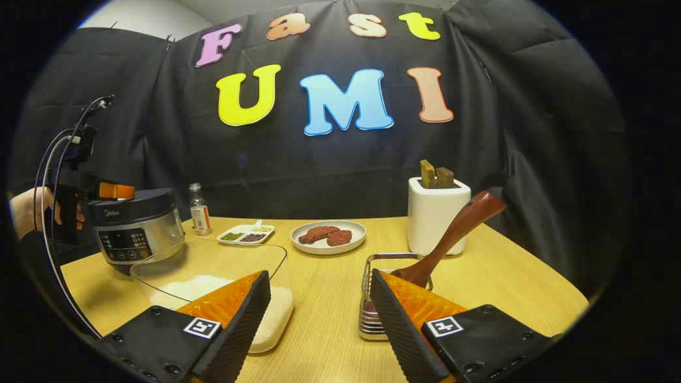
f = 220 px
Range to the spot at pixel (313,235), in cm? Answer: 55.8 cm
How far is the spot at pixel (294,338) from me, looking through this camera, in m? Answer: 0.202 m
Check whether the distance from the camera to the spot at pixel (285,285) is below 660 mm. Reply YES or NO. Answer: YES
